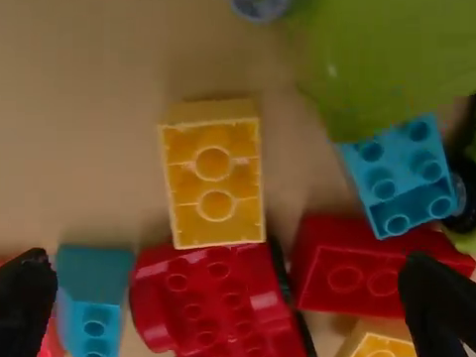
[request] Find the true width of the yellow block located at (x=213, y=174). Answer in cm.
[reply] 3.2 cm
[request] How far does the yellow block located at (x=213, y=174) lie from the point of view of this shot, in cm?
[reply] 13.1 cm
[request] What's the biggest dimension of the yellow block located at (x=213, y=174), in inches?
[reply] 2.0 in
